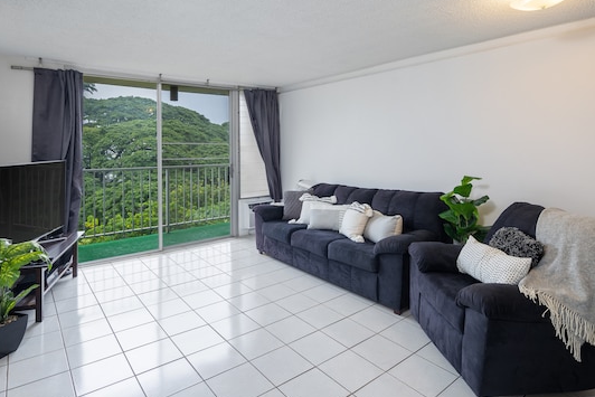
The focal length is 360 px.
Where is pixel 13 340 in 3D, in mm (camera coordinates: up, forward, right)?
(-938, 2312, -1871)

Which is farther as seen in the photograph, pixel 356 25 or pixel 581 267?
pixel 356 25

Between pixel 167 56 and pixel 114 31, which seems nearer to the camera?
pixel 114 31

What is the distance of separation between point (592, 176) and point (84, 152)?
18.4ft

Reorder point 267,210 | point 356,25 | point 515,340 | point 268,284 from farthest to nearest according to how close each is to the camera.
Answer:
point 267,210, point 268,284, point 356,25, point 515,340

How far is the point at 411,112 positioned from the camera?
3.91 meters

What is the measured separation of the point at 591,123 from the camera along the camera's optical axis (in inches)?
108

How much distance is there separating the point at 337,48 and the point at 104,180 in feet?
12.0

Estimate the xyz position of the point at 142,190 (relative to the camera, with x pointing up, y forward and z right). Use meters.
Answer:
(0.11, 5.34, -2.31)

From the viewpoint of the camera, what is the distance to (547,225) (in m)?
2.34

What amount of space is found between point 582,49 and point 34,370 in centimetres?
436

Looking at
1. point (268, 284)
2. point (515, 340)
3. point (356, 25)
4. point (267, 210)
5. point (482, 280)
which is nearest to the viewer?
point (515, 340)

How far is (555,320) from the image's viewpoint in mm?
1814

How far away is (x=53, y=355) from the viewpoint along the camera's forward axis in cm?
230

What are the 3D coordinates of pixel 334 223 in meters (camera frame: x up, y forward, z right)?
(-0.27, 3.88, 0.40)

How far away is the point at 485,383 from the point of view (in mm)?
1852

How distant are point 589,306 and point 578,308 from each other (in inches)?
2.8

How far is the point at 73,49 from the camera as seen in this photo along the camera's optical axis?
132 inches

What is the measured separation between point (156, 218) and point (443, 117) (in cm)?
396

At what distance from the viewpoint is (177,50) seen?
11.2ft

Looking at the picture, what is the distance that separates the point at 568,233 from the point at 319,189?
2.83 m

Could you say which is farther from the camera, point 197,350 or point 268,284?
point 268,284

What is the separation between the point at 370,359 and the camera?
230 centimetres
